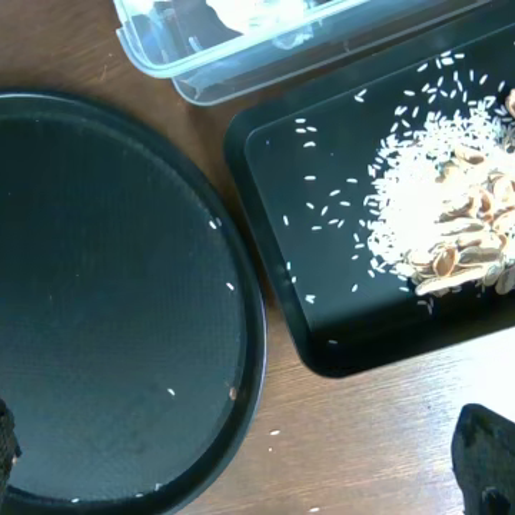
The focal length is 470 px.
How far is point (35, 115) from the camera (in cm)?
34.4
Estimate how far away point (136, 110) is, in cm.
33.8
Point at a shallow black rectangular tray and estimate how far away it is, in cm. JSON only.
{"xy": [366, 328], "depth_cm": 33.7}
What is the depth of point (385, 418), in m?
0.347
